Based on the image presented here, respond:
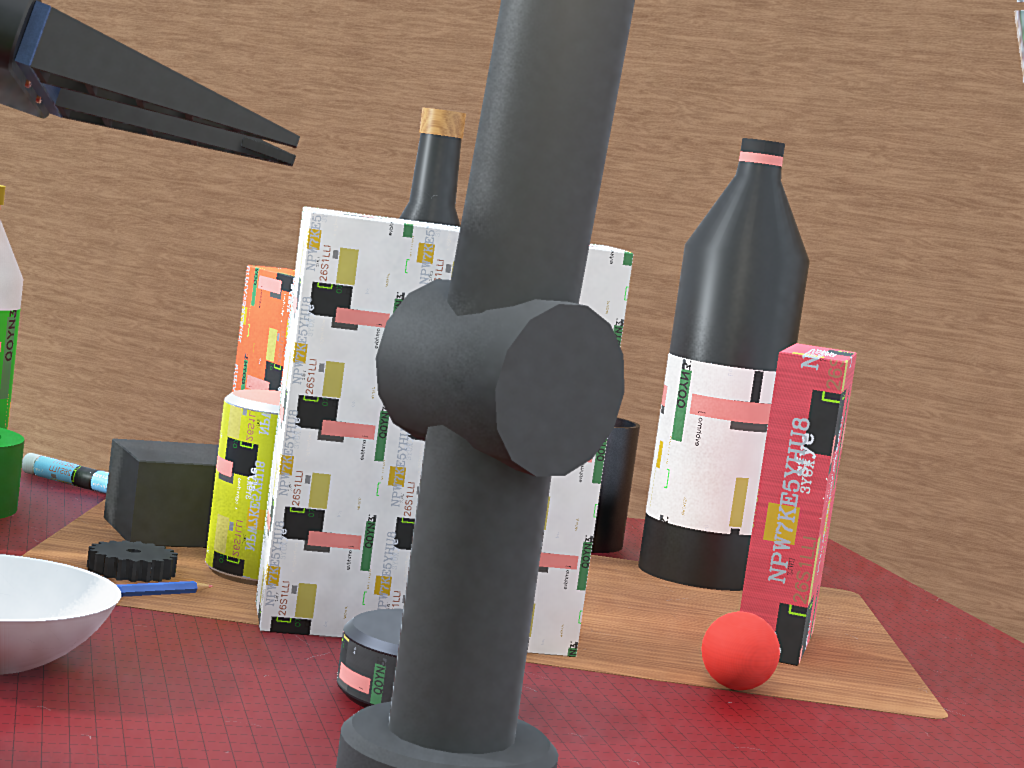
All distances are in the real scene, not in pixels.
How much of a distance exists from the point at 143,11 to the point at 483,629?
503.8cm

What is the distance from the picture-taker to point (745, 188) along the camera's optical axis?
3.994 ft

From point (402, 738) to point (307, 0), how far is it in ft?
15.204

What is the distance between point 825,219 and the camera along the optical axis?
4.362m

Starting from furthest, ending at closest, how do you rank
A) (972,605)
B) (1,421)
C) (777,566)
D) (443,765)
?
(972,605), (1,421), (777,566), (443,765)

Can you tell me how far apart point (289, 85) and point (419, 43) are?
0.462 m

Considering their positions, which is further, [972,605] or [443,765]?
[972,605]

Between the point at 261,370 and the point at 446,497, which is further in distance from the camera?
the point at 261,370

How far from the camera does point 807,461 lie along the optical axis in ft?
3.385

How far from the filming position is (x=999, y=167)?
4.144 metres

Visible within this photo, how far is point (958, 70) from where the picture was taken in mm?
4186

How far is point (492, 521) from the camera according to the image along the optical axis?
2.247 ft

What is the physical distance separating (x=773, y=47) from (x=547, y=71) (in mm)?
3869

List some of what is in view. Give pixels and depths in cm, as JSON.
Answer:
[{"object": "ball", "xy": [740, 651], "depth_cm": 95.2}]

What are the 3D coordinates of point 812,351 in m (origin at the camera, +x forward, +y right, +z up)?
(1.067, 0.182, 0.020)

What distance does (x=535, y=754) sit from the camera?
70.6 cm

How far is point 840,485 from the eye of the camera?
4.363 m

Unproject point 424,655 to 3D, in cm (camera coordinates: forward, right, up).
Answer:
(69.5, -3.4, -10.7)
